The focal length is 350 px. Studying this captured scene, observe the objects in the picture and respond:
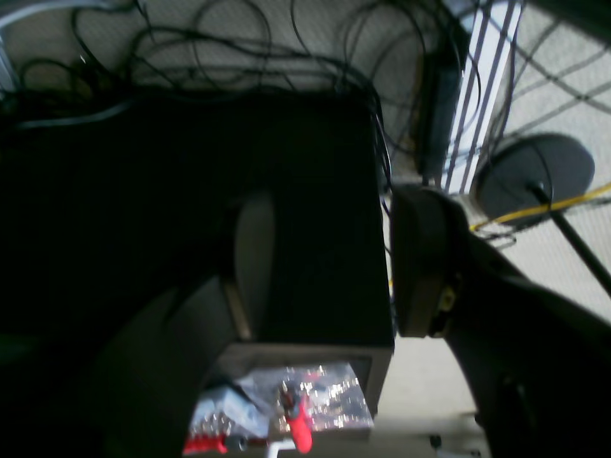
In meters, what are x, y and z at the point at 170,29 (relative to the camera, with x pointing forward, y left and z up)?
(0.578, 0.214, 0.319)

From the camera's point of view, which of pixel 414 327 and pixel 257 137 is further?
pixel 257 137

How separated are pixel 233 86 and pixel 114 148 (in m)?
0.239

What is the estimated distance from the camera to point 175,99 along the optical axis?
582 millimetres

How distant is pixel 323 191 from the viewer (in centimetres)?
38.1

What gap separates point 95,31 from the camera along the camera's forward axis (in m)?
0.598

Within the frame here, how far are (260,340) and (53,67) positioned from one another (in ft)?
2.172

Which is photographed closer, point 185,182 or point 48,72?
point 185,182

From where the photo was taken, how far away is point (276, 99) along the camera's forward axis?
585 millimetres

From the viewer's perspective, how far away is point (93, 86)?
64.2 centimetres

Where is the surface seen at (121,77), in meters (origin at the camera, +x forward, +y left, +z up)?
(0.635, 0.316, 0.262)

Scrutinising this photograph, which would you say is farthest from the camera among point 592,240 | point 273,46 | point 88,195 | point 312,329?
point 592,240

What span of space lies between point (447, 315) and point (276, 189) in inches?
12.52

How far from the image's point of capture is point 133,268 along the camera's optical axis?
1.050ft

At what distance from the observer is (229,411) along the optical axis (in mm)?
305

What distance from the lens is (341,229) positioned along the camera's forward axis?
336mm

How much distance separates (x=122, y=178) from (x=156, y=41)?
305 mm

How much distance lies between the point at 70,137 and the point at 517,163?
73.7cm

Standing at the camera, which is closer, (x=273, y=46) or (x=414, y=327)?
(x=414, y=327)

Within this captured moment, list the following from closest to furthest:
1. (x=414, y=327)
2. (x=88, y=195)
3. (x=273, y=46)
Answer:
(x=414, y=327)
(x=88, y=195)
(x=273, y=46)

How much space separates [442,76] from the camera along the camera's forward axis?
0.511 meters

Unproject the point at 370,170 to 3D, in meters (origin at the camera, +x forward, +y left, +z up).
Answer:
(0.410, -0.078, 0.070)

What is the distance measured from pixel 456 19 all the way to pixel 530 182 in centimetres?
35.9
